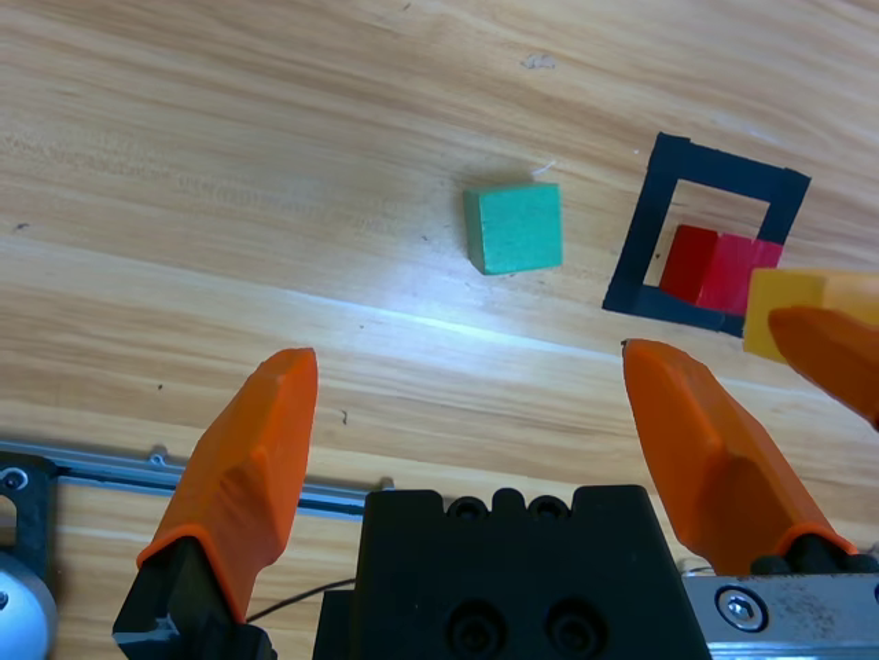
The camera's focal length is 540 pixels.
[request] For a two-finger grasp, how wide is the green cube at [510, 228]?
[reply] Approximately 1.8 inches.
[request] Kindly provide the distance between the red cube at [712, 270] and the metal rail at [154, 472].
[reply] Approximately 12.8 inches.
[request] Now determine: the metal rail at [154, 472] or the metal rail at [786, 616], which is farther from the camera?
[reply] The metal rail at [154, 472].
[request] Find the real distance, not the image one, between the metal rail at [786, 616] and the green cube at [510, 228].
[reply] Approximately 8.4 inches.
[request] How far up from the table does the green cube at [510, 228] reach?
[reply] Approximately 1.6 inches.
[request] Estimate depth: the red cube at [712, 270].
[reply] Approximately 11.0 inches.
